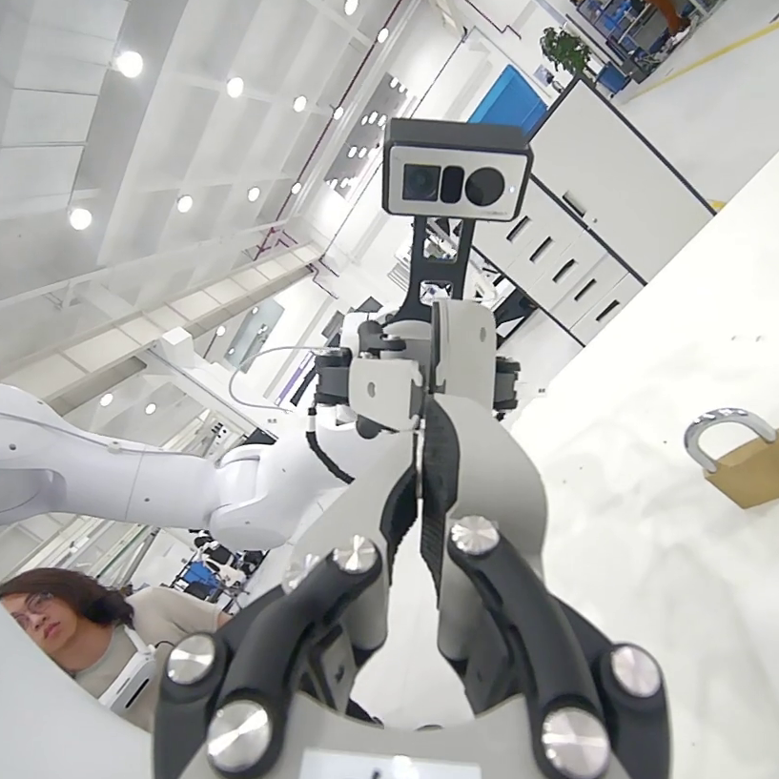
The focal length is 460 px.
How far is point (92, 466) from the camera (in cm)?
45.0
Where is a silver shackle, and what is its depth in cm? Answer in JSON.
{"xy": [712, 418], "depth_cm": 21.7}
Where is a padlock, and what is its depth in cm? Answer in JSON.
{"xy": [771, 466], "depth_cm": 21.5}
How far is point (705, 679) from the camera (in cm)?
20.0
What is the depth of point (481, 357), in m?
0.205
